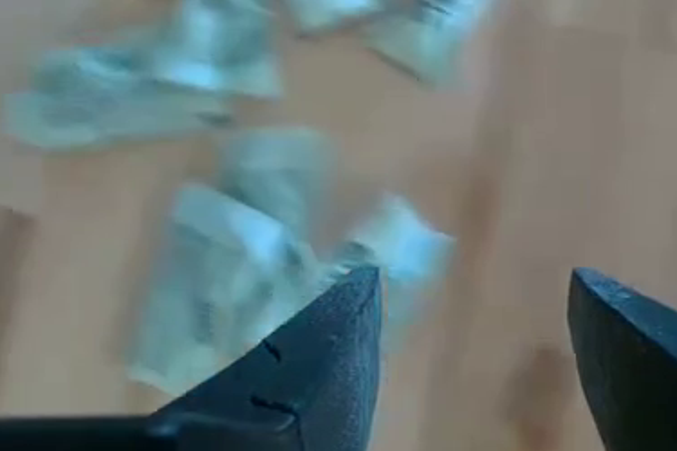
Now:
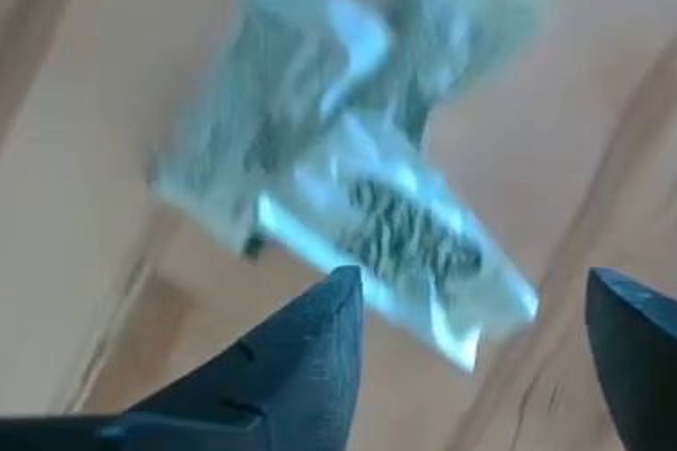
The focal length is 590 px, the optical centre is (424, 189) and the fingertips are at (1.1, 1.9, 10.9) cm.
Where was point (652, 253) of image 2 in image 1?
[510, 301]
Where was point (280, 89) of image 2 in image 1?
[202, 281]
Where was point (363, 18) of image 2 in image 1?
[256, 216]
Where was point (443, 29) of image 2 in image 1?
[307, 201]
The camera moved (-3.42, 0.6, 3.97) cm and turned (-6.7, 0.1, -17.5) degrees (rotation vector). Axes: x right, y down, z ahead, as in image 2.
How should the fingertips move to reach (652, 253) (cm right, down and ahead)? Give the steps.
In image 1: (510, 301)
Lens distortion: small
Corrected for the turn = (510, 301) rotated by (6.7, -0.1, 17.5) degrees = (481, 252)
Parallax in x = 481 - 652 = -171 px
Pixels from centre = 481 - 424 = 57 px
Depth = (focal length * move right - pixels from centre * move ahead) / parallax = (590 * (-3.42) - 57 * 3.97) / (-171) = (-2017.8 - 226.29) / (-171) = -2244.09 / (-171) = 13.1 cm
Right of the camera = (x - centre x) * depth / focal length = (652 - 424) * 13.1 / 590 = 5.1 cm
Down from the camera = (y - centre y) * depth / focal length = (253 - 189) * 13.1 / 590 = 1.4 cm
From the fingertips = (right, down, depth) - fingertips = (5.1, 1.4, 13.1) - (1.1, 1.9, 10.9) = (4.0, -0.5, 2.2) cm
Between the fingers? no
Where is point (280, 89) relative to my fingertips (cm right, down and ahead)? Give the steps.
In image 1: (202, 281)
Lens distortion: small
Corrected for the turn = (202, 281) rotated by (6.7, -0.1, 17.5) degrees = (195, 142)
Parallax in x = 195 - 280 = -85 px
Pixels from centre = 195 - 424 = -229 px
Depth = (focal length * move right - pixels from centre * move ahead) / parallax = (590 * (-3.42) - (-229) * 3.97) / (-85) = (-2017.8 - (-909.13)) / (-85) = -1108.67 / (-85) = 13.0 cm
Right of the camera = (x - centre x) * depth / focal length = (280 - 424) * 13.0 / 590 = -3.2 cm
Down from the camera = (y - centre y) * depth / focal length = (89 - 189) * 13.0 / 590 = -2.2 cm
From the fingertips = (right, down, depth) - fingertips = (-3.2, -2.2, 13.0) - (1.1, 1.9, 10.9) = (-4.3, -4.1, 2.1) cm
Between the fingers? no
